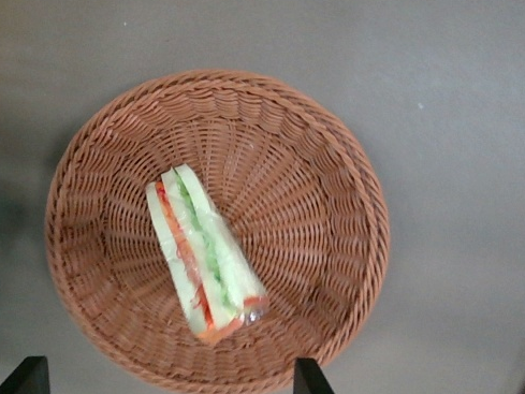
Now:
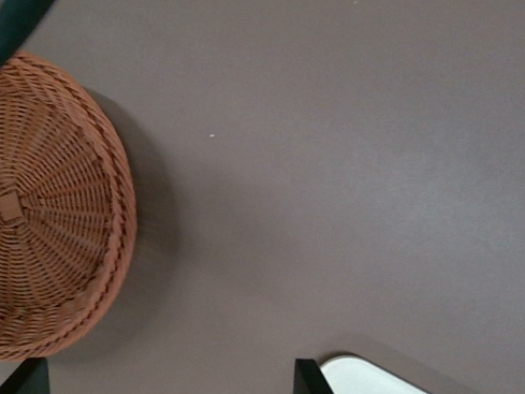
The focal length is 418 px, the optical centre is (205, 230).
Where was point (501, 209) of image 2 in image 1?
out of view
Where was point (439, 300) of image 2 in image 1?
out of view
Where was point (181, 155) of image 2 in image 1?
[389, 136]
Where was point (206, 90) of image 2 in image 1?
[407, 59]
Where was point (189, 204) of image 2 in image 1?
[406, 185]
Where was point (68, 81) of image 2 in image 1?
[284, 89]
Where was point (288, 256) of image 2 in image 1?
[523, 210]
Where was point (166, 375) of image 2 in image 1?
[405, 359]
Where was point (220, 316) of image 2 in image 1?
[456, 288]
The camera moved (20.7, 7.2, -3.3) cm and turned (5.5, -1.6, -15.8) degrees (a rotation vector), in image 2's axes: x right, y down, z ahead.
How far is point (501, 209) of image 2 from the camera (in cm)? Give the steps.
In image 1: out of view, so can't triangulate
Depth by eye ~ 35.2 cm
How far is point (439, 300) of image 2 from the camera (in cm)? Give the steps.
In image 1: out of view, so can't triangulate
Depth by eye ~ 37.1 cm
